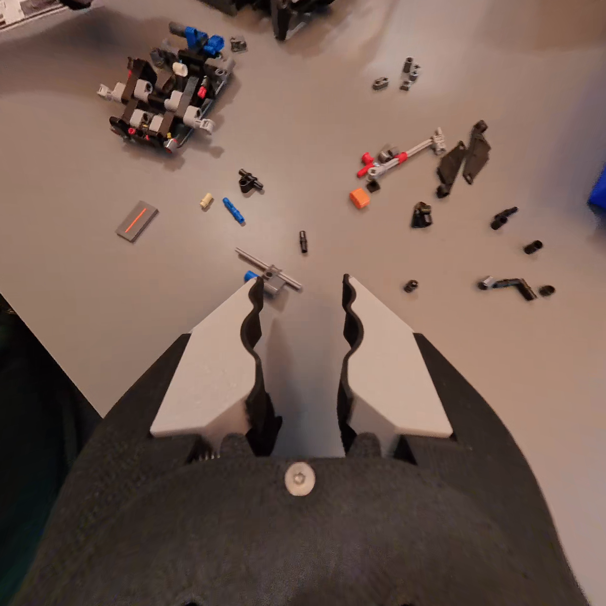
Please report the distance between the lens and the spot at 517,210. Answer in mm. 189 millimetres
With the blue pin located at 233,210 as zero, what's the depth of the spot at 537,26? Answer in mm. 53 millimetres
Judging from the image, how far is the tan pin located at 205,200 from the blue pin located at 233,210? Answer in mm. 24 millimetres
Find the depth of the spot at 24,467. Answer in mm. 180 millimetres
